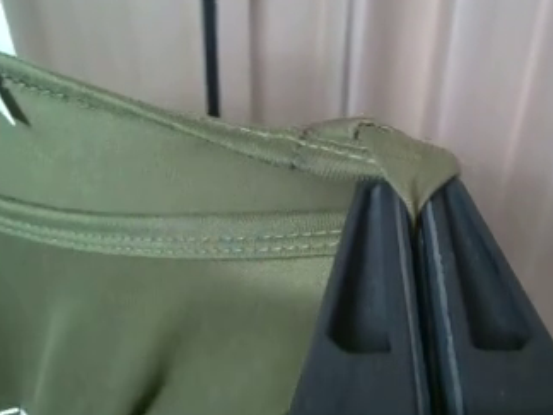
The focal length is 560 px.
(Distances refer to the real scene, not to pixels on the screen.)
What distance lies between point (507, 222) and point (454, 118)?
188mm

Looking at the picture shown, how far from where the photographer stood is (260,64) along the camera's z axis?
1.087 meters

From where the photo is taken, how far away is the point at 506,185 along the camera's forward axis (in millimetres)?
843

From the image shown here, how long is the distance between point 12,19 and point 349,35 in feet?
4.175

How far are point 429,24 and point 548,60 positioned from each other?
19.0 centimetres

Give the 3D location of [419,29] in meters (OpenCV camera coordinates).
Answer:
(0.218, -0.271, 0.825)

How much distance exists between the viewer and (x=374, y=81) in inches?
34.73

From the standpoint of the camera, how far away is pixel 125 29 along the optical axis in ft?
4.633

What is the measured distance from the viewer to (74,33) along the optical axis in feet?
5.238

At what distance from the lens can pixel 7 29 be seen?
5.857ft

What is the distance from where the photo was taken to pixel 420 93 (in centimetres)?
87.1

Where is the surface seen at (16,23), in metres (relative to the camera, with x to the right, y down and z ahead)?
(-0.746, -0.538, 1.750)

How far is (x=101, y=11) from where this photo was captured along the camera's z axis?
1448mm

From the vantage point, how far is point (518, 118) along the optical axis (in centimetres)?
78.5

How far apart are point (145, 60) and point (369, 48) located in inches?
28.71

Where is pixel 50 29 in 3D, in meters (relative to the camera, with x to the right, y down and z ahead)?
(-0.625, -0.500, 1.675)
